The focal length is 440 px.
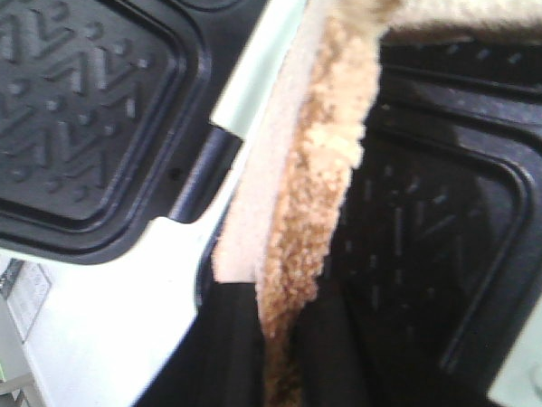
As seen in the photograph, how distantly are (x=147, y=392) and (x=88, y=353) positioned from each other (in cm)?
33.0

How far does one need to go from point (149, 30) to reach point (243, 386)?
6.51 inches

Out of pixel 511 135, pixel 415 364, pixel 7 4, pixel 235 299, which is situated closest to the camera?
pixel 415 364

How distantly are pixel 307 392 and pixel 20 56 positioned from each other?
0.550 ft

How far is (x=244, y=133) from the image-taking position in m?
0.23

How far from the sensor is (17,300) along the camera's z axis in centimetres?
49.8

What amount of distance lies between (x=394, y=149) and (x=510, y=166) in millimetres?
43

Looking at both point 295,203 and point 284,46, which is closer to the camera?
point 295,203

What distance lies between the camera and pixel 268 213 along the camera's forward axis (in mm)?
130

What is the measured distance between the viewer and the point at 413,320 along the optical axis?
14.9 centimetres

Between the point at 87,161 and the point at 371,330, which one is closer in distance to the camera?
the point at 371,330

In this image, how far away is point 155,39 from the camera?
0.20 metres

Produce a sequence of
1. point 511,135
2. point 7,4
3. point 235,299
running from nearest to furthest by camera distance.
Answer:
point 235,299 < point 511,135 < point 7,4

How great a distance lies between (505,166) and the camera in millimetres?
141

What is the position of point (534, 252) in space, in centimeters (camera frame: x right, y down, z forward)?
(7.5, 1.4, 12.8)

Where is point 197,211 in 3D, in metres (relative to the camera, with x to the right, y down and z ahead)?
(-0.038, 0.004, 0.230)

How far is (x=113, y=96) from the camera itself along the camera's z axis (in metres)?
0.20

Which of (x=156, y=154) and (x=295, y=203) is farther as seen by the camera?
(x=156, y=154)

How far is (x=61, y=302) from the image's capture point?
1.407ft

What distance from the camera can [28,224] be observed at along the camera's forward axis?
0.20 metres

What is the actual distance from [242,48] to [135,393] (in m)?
0.25

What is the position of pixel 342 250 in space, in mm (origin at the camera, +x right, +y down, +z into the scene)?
(28, 18, 175)

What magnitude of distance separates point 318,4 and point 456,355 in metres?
0.11
